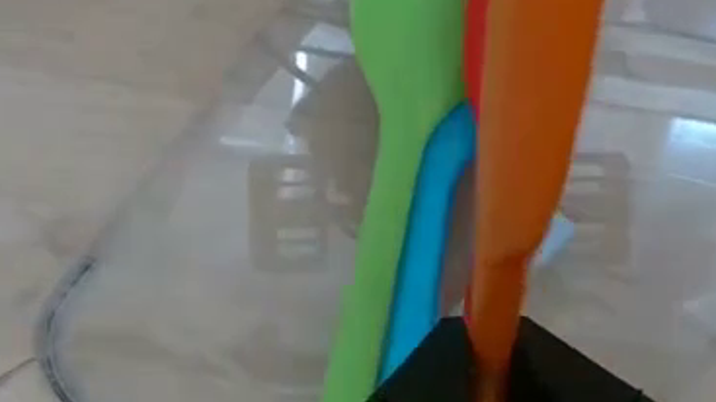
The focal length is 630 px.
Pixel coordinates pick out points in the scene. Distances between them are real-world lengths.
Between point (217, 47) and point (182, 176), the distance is 1.4 in.
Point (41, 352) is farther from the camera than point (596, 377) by 4.4 in.
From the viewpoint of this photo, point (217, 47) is 6.6 in away.
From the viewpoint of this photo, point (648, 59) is 6.1 in away.
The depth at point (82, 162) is 7.0 in.
